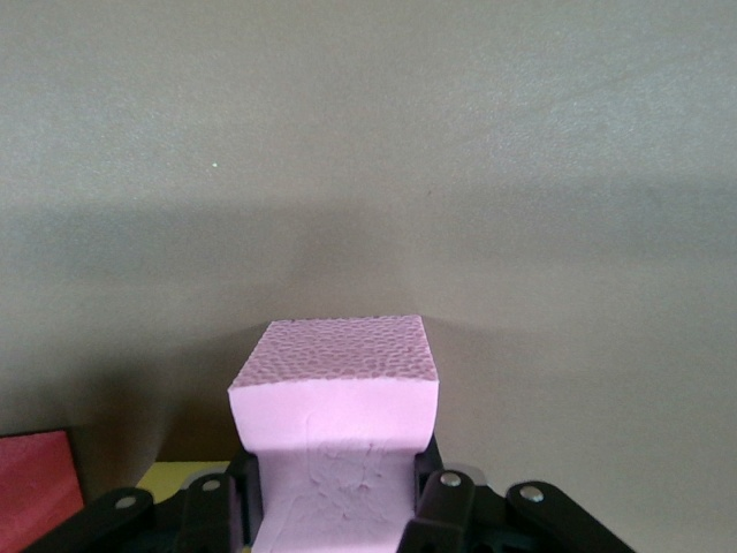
- distance camera to pixel x=683, y=204 (centimetres): 16.9
- distance camera to pixel x=120, y=318 (centimetres): 18.3
- distance camera to pixel x=285, y=173 (centimetres): 16.8
- distance camera to pixel x=212, y=536 (centimetres): 8.8
- distance camera to the pink cube at x=335, y=396 (centimetres): 12.0
- distance camera to pixel x=350, y=271 (centimetres): 17.5
